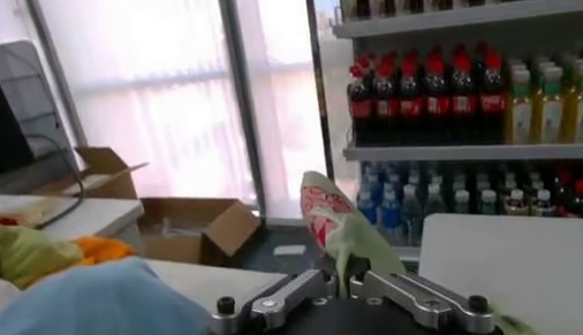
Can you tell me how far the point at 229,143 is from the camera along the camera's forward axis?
2.114 m

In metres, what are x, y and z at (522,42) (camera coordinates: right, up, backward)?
(0.742, 0.403, -1.156)

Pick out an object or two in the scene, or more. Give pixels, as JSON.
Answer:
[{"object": "shirt", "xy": [356, 248]}]

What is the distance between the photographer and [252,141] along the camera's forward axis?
6.588 ft

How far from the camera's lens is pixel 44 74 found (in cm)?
233.9

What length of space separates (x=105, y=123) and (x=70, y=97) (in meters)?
0.268

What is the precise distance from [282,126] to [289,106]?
11.5 cm

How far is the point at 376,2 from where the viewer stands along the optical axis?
1.010 metres

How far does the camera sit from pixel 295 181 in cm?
203.2

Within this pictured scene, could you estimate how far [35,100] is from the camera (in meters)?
2.285

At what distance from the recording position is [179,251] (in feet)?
5.978

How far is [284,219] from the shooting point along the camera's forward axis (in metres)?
2.141

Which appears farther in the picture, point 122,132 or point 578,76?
point 122,132

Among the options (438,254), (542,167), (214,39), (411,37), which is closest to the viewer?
(438,254)

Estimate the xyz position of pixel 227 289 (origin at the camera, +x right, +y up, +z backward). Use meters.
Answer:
(-0.084, -0.162, -0.508)

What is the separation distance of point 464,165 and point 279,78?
0.979m

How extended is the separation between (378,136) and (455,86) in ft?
0.839

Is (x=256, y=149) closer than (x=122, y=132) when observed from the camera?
Yes
